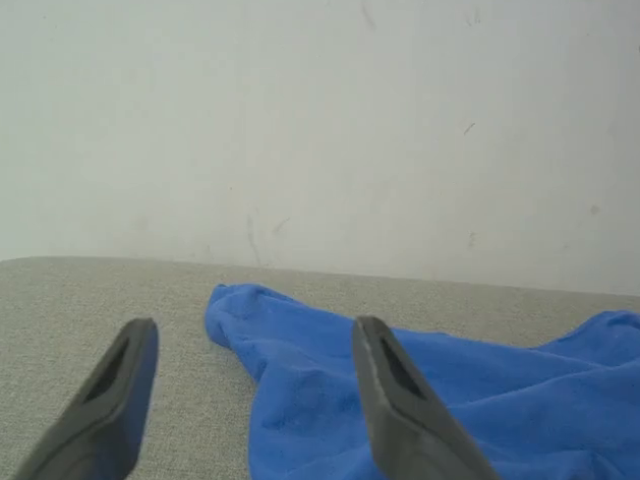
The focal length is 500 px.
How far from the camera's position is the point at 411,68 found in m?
0.537

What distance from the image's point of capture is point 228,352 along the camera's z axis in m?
0.340

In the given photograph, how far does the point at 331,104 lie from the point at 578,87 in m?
0.250

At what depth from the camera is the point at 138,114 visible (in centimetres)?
57.2

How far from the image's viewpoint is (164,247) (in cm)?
64.4

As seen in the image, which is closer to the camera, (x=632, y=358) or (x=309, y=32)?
(x=632, y=358)

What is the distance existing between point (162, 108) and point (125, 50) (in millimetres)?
72

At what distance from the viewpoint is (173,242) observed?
64.0cm

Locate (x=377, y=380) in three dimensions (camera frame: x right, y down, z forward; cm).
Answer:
(1.0, 2.4, 8.7)

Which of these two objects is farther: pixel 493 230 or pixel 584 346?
pixel 493 230

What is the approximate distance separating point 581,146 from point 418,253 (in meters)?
0.205

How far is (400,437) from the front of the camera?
8.0cm

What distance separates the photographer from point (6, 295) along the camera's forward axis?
416mm

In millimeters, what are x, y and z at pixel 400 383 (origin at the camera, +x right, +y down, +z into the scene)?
(14, 26, 91)

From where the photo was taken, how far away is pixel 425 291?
0.453m

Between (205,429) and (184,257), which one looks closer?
(205,429)

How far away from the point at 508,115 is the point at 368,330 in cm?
50.7

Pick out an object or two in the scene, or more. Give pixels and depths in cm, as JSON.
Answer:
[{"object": "pale wall", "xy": [276, 59], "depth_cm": 54.0}]
